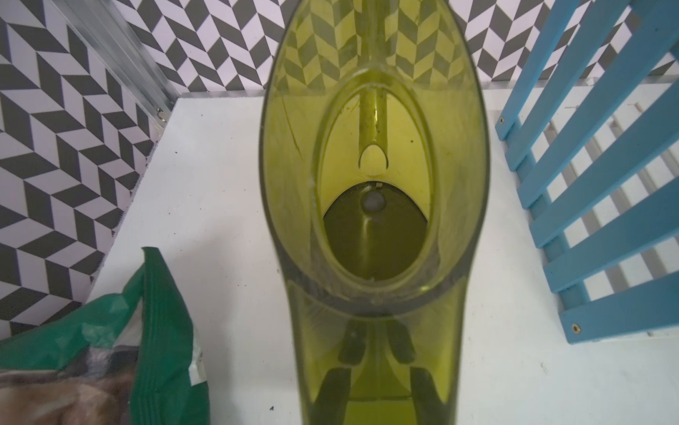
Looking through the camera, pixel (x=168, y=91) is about 36.1 centimetres away.
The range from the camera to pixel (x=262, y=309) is 21.0 centimetres.
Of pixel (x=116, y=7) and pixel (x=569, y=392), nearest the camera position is pixel (x=569, y=392).
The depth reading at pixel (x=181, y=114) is 35.7 centimetres.
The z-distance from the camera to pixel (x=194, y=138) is 33.0 centimetres.
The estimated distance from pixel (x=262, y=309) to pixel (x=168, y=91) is 31.0 centimetres.
